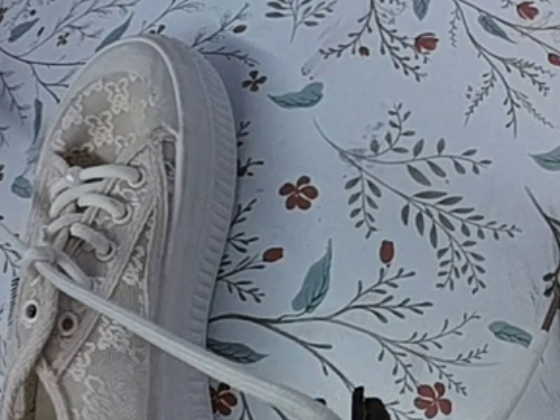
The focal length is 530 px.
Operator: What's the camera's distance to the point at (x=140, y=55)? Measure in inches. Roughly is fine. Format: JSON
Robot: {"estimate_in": 9}
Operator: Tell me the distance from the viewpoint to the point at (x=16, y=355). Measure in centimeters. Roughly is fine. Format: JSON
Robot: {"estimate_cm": 17}
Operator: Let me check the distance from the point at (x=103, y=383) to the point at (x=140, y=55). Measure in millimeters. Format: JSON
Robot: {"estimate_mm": 141}
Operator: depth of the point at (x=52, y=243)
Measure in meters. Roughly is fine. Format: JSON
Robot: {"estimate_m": 0.20}
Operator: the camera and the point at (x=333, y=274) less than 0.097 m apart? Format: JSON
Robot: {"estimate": false}
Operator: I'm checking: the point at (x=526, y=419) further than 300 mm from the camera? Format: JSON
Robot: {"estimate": false}
